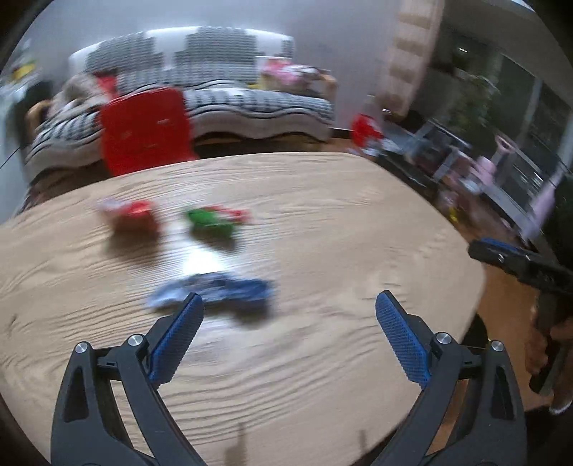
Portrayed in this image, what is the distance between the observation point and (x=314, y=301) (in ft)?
0.801

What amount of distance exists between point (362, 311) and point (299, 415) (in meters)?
0.143

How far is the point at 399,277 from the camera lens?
29.4cm

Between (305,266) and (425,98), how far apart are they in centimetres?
264.2

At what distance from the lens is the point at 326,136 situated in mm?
1170

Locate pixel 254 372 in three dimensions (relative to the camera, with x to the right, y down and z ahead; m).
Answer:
(-0.031, 0.129, 0.173)

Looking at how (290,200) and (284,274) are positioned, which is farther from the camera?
(290,200)

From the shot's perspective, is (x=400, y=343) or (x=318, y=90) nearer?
(x=400, y=343)

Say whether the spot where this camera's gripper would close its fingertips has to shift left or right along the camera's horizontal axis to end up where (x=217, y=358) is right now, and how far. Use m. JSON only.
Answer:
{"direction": "left", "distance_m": 0.066}

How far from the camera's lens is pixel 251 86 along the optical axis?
120.1 centimetres

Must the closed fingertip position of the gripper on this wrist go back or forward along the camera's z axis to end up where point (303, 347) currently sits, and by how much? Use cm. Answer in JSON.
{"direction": "forward", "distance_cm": 7.1}

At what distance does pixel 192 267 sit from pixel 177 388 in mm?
142

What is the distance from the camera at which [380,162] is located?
130.3 centimetres

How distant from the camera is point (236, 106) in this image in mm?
846

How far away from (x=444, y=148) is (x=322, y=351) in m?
1.580

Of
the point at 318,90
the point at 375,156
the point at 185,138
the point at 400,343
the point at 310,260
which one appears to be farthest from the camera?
the point at 375,156

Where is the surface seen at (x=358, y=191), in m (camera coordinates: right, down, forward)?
(0.153, -0.090, 0.455)

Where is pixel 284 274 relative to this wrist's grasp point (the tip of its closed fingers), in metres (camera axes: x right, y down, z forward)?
(-0.003, 0.015, 0.134)

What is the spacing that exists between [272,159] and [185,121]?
41.5cm

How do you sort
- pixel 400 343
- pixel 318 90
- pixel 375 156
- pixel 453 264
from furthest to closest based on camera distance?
pixel 375 156 > pixel 318 90 > pixel 453 264 > pixel 400 343

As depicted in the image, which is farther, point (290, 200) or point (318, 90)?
point (318, 90)

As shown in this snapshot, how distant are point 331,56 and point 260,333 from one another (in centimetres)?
215.1

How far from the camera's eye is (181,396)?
139 millimetres

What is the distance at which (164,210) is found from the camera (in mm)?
302

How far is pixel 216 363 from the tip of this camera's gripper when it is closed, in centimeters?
11.7

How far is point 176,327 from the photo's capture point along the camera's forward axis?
7.8cm

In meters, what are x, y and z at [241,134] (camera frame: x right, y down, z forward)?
(-0.214, -0.455, 0.934)
